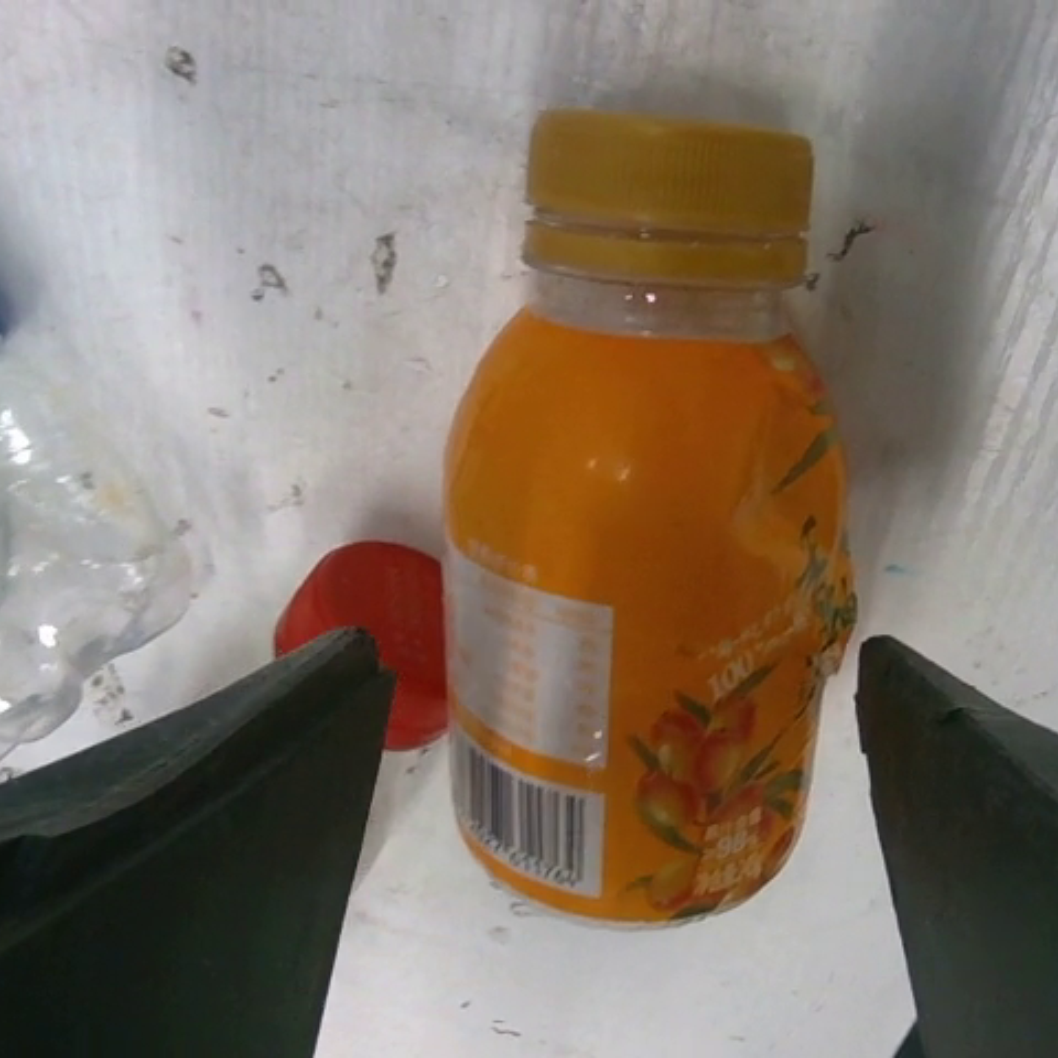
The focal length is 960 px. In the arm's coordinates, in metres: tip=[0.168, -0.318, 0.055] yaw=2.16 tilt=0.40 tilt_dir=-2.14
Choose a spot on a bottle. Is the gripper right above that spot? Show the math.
Bottle: at (649, 571)
Where the gripper would land: (614, 648)
Gap right in the picture ≈ 0.008 m
Gap up in the picture ≈ 0.024 m
Picture right, in the arm's axes = (cos(yaw), sin(yaw)) = (cos(2.16), sin(2.16)) = (-0.556, 0.831)
Picture up, in the arm's axes = (-sin(yaw), cos(yaw)) = (-0.831, -0.556)
Move = gap right × picture right + gap up × picture up = 0.008 × (-0.556, 0.831) + 0.024 × (-0.831, -0.556) = (-0.024, -0.007) m
New position = tip + move = (0.168, -0.318) + (-0.024, -0.007) = (0.144, -0.325) m
Distance to move = √((-0.024)² + (-0.007)²) = 0.025 m
Lined up (within 0.02 m)? 0.025 ≥ 0.02, so no
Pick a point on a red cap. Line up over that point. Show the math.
Red cap: at (369, 589)
Where the gripper would land: (614, 648)
Gap right in the picture ≈ -0.052 m
Gap up in the picture ≈ -0.010 m (measured parallel to the ground, though from here the point appears above the landing spot)
Picture right, in the arm's axes = (cos(yaw), sin(yaw)) = (cos(2.16), sin(2.16)) = (-0.556, 0.831)
Picture up, in the arm's axes = (-sin(yaw), cos(yaw)) = (-0.831, -0.556)
Move = gap right × picture right + gap up × picture up = -0.052 × (-0.556, 0.831) + (-0.010) × (-0.831, -0.556) = (0.037, -0.038) m
New position = tip + move = (0.168, -0.318) + (0.037, -0.038) = (0.205, -0.356) m
Distance to move = √(0.037² + (-0.038)²) = 0.053 m
Lined up to begin with (within 0.02 m)? 0.053 ≥ 0.02, so no
